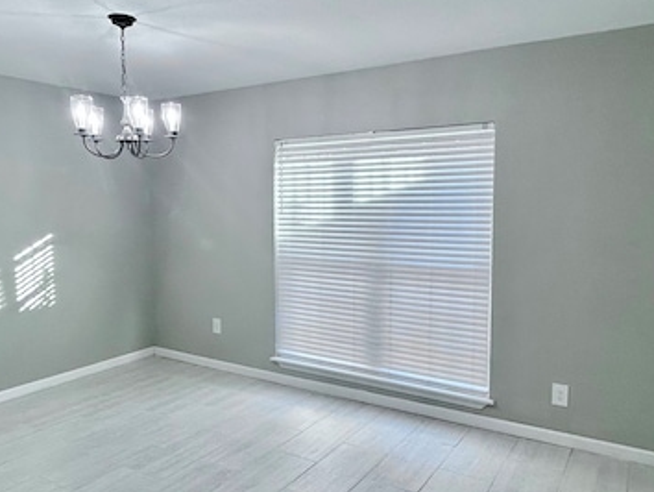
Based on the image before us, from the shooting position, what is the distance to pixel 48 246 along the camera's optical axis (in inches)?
156

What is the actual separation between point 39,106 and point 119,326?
1895 millimetres

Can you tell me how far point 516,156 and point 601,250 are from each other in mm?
716

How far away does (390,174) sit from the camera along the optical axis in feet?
11.3

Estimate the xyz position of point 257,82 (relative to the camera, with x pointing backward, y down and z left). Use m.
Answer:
(-3.93, -1.26, 0.53)

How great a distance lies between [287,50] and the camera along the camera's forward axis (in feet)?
10.3

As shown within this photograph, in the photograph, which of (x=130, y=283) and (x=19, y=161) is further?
(x=130, y=283)

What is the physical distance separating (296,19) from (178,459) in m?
2.43

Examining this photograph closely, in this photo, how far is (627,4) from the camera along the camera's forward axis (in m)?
2.39

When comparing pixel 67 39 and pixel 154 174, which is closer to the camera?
pixel 67 39

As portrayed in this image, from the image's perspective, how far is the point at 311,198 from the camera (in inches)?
150

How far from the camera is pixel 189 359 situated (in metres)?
4.57

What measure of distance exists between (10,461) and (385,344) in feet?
7.66

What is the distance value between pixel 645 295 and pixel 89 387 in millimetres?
3844

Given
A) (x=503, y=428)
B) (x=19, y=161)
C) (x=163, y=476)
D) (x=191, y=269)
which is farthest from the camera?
(x=191, y=269)

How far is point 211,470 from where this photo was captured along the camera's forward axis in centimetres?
268

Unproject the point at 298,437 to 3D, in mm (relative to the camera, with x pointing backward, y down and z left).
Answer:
(-3075, 1170, 175)

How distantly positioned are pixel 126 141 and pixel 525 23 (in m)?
2.20

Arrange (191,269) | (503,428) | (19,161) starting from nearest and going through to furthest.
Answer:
1. (503,428)
2. (19,161)
3. (191,269)

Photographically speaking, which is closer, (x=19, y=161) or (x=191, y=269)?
(x=19, y=161)

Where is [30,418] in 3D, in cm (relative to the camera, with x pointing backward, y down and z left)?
(-333, 114, 195)

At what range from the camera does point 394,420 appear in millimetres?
3339

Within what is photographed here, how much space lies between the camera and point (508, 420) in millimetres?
3110
